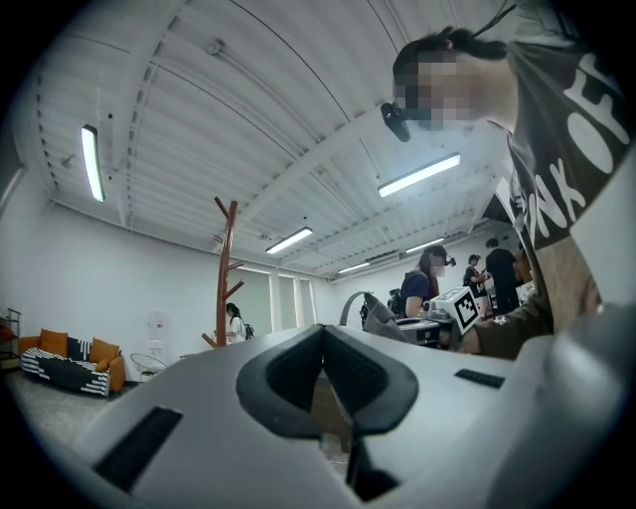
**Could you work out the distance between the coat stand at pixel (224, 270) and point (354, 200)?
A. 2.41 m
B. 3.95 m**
A

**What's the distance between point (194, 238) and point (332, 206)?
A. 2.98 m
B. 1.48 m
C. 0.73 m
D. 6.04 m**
A

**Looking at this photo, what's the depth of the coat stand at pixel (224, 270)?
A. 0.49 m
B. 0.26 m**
A

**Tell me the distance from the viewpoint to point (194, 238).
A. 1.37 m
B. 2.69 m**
B

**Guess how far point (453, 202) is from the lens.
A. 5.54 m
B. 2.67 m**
B

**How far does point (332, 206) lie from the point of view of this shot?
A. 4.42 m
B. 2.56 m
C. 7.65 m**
B

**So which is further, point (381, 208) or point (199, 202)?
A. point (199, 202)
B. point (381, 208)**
B

